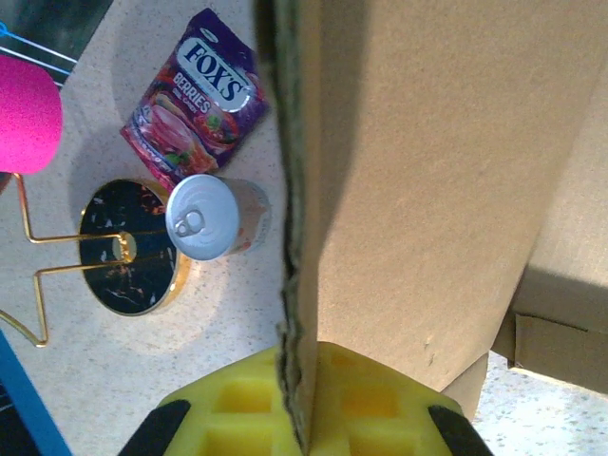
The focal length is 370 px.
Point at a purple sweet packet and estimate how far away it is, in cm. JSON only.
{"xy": [194, 95], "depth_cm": 34.6}
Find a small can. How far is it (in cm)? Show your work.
Location: (214, 218)
Endpoints: (165, 217), (271, 217)
Size in pixels = 271 - 165 = 106 px
Real size ~ 9.5 cm
Depth = focal length * real size / size in pixels = 370 * 9.5 / 106 = 33.2 cm
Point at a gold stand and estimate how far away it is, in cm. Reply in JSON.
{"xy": [128, 246], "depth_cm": 40.5}
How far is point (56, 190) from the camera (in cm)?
47.9
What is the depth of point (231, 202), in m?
0.308
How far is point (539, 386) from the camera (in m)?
0.282
